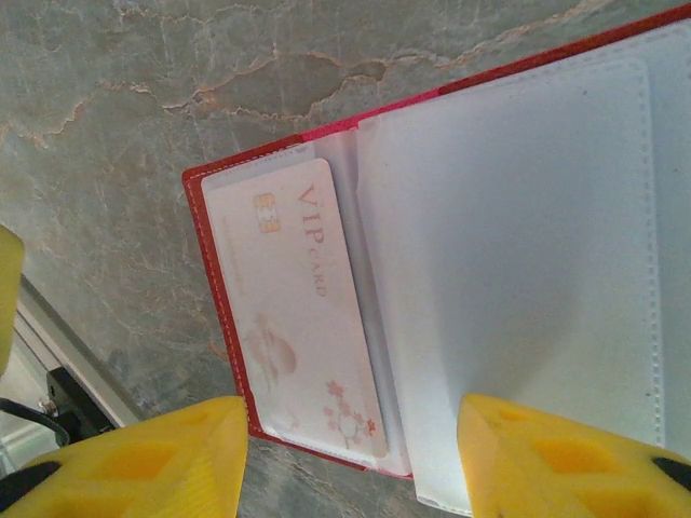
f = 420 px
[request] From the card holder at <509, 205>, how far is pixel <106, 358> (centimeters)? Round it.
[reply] Around 26 cm
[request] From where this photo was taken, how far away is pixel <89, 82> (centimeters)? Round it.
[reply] Around 19 cm
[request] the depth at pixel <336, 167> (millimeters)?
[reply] Around 108 mm
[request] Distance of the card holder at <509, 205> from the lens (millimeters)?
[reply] Around 86 mm
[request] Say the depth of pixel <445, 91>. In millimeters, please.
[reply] Around 93 mm
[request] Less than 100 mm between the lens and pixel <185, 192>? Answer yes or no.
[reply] No
